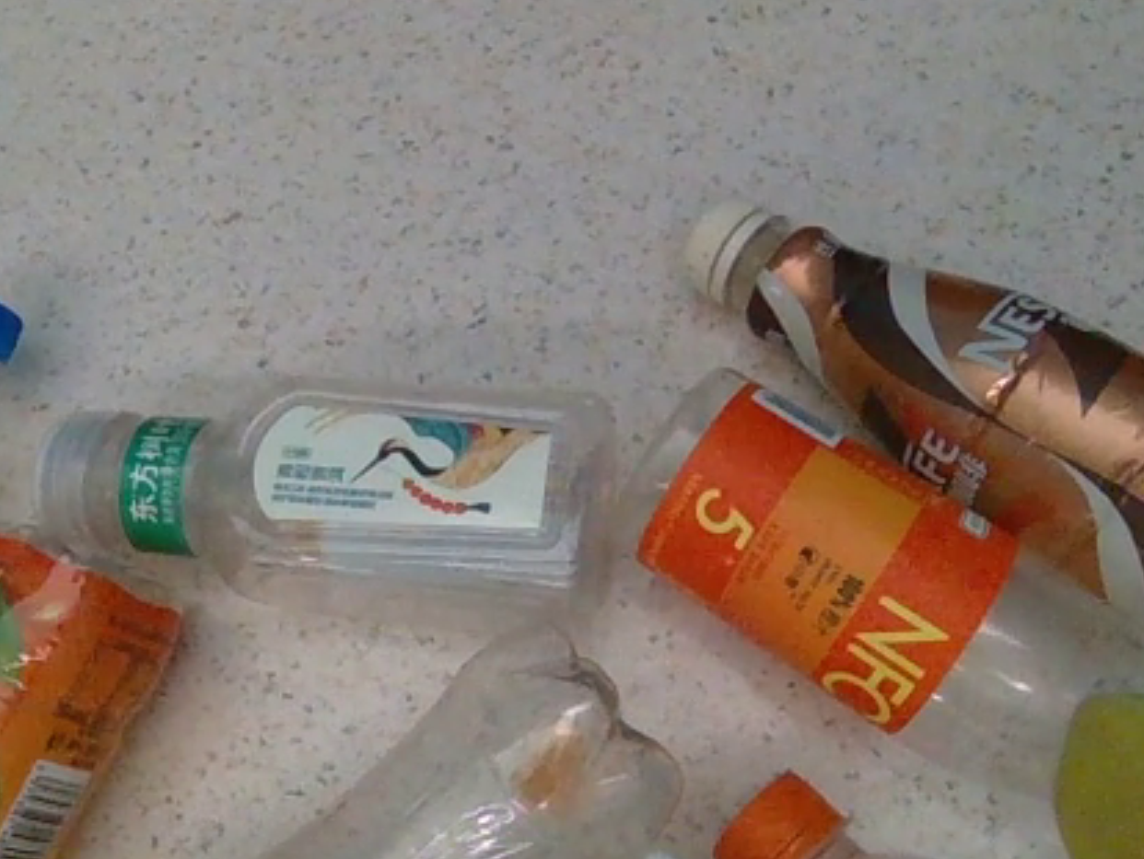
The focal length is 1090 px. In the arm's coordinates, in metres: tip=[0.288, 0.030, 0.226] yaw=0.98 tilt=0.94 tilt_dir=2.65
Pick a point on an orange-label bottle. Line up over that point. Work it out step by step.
Orange-label bottle: pixel (833, 575)
Spot straight below the gripper: (625, 848)
Error right in the image: about 0.052 m
Error up in the image: about 0.057 m
Image right, in the arm's axes = (cos(yaw), sin(yaw)) = (cos(0.98), sin(0.98)) = (0.557, 0.830)
Image up, in the arm's axes = (-sin(yaw), cos(yaw)) = (-0.830, 0.557)
Move = error right * image right + error up * image up = 0.052 * (0.557, 0.830) + 0.057 * (-0.830, 0.557) = (-0.018, 0.075) m
Goal = tip + move = (0.288, 0.030) + (-0.018, 0.075) = (0.270, 0.105) m
Length of the move = sqrt((-0.018)^2 + 0.075^2) = 0.077 m
Lined up before the move (within 0.02 m)? 0.077 >= 0.02, so no
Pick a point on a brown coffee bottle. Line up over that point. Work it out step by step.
Brown coffee bottle: pixel (998, 396)
Spot straight below the gripper: (625, 848)
Error right in the image: about 0.098 m
Error up in the image: about 0.100 m
Image right, in the arm's axes = (cos(yaw), sin(yaw)) = (cos(0.98), sin(0.98)) = (0.557, 0.830)
Image up, in the arm's axes = (-sin(yaw), cos(yaw)) = (-0.830, 0.557)
Move = error right * image right + error up * image up = 0.098 * (0.557, 0.830) + 0.100 * (-0.830, 0.557) = (-0.028, 0.137) m
Goal = tip + move = (0.288, 0.030) + (-0.028, 0.137) = (0.260, 0.167) m
Length of the move = sqrt((-0.028)^2 + 0.137^2) = 0.140 m
Lined up before the move (within 0.02 m)? 0.140 >= 0.02, so no
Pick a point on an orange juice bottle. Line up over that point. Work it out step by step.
Orange juice bottle: pixel (31, 741)
Spot straight below the gripper: (625, 848)
Error right in the image: about -0.144 m
Error up in the image: about 0.025 m
Image right, in the arm's axes = (cos(yaw), sin(yaw)) = (cos(0.98), sin(0.98)) = (0.557, 0.830)
Image up, in the arm's axes = (-sin(yaw), cos(yaw)) = (-0.830, 0.557)
Move = error right * image right + error up * image up = -0.144 * (0.557, 0.830) + 0.025 * (-0.830, 0.557) = (-0.101, -0.106) m
Goal = tip + move = (0.288, 0.030) + (-0.101, -0.106) = (0.187, -0.076) m
Length of the move = sqrt((-0.101)^2 + (-0.106)^2) = 0.146 m
Lined up before the move (within 0.02 m)? 0.146 >= 0.02, so no
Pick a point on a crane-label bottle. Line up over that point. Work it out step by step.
Crane-label bottle: pixel (363, 484)
Spot straight below the gripper: (625, 848)
Error right in the image: about -0.060 m
Error up in the image: about 0.085 m
Image right, in the arm's axes = (cos(yaw), sin(yaw)) = (cos(0.98), sin(0.98)) = (0.557, 0.830)
Image up, in the arm's axes = (-sin(yaw), cos(yaw)) = (-0.830, 0.557)
Move = error right * image right + error up * image up = -0.060 * (0.557, 0.830) + 0.085 * (-0.830, 0.557) = (-0.104, -0.002) m
Goal = tip + move = (0.288, 0.030) + (-0.104, -0.002) = (0.184, 0.028) m
Length of the move = sqrt((-0.104)^2 + (-0.002)^2) = 0.104 m
Lined up before the move (within 0.02 m)? 0.104 >= 0.02, so no
